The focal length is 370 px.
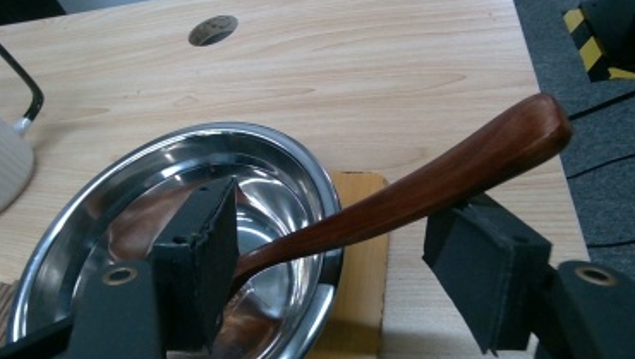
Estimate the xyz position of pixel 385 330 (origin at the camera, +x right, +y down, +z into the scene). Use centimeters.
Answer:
(2.8, 6.3, 15.7)

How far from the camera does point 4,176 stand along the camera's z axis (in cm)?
24.6

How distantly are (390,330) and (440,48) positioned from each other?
19.1 centimetres

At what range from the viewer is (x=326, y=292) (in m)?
0.119

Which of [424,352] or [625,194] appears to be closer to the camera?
[424,352]

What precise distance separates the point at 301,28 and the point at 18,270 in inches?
10.48

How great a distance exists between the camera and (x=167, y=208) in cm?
18.9

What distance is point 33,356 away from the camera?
0.062m

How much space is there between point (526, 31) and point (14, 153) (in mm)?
1320

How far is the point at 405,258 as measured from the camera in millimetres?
174

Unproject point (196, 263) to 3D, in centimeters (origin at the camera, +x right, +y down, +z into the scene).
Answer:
(-2.3, 1.6, 7.1)

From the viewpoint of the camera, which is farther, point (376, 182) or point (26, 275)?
point (376, 182)

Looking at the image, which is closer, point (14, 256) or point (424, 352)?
point (424, 352)

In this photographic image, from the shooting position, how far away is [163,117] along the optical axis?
0.917 ft

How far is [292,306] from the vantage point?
160mm

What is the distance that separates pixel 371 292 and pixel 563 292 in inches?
4.17

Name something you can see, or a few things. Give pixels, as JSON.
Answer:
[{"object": "wooden spoon", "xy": [452, 169]}]

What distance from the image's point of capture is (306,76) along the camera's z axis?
0.891 feet
